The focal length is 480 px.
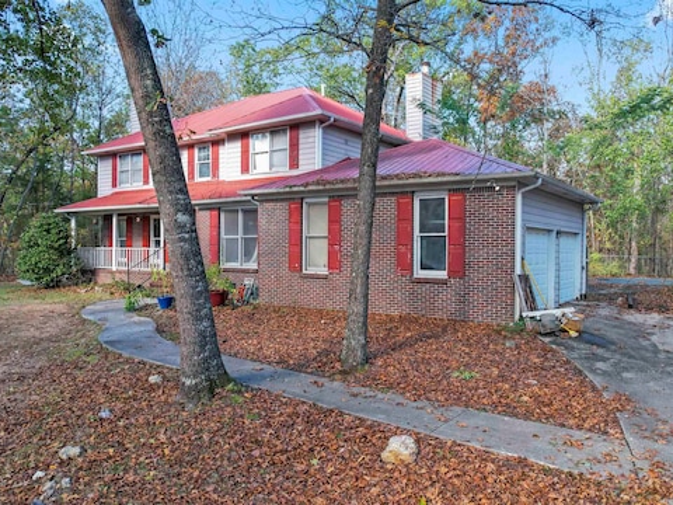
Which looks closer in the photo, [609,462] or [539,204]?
[609,462]

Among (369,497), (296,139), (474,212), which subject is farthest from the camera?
(296,139)

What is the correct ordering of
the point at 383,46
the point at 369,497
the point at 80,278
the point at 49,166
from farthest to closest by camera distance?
the point at 49,166
the point at 80,278
the point at 383,46
the point at 369,497

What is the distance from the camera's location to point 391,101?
26.4 meters

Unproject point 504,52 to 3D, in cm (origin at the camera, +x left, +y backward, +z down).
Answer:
(-253, -723, -302)

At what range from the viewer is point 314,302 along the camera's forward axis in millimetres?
11398

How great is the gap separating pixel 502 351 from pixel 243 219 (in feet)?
30.4

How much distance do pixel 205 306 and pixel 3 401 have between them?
266cm

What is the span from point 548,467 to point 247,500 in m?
2.20

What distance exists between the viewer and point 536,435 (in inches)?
163

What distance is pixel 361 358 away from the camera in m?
6.24

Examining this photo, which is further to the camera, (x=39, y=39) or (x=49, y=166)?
(x=49, y=166)

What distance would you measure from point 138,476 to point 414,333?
216 inches

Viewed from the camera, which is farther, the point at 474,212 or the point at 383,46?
the point at 474,212

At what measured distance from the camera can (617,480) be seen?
11.1 ft

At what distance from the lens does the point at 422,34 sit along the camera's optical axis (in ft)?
24.0

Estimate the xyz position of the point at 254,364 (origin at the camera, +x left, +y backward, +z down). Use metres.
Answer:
(1.14, -6.67, 1.55)

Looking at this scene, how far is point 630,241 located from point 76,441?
27.0 meters

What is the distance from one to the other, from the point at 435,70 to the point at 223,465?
74.8 feet

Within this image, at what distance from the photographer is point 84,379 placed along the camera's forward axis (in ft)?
20.0

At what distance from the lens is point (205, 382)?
4.99 metres

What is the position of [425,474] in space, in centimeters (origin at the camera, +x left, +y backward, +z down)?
(-65, -352, 163)

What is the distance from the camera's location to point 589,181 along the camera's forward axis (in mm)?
25361
